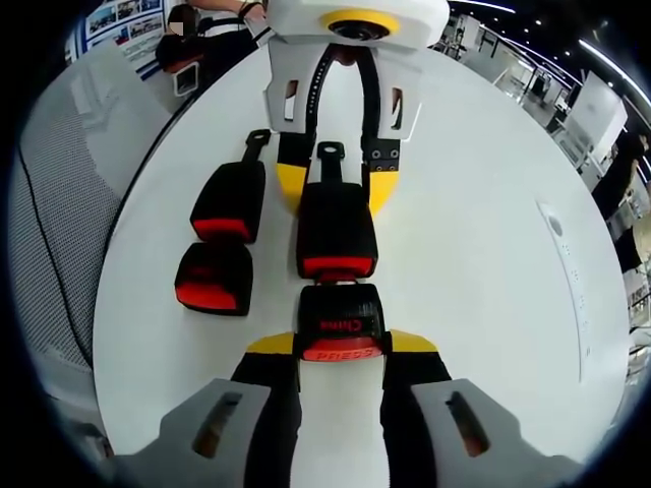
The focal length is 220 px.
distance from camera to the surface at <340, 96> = 11.8 inches
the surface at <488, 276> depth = 6.4 inches
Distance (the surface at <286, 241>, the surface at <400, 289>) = 3.7 inches
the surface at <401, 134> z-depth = 5.0 inches
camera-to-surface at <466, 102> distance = 14.0 inches
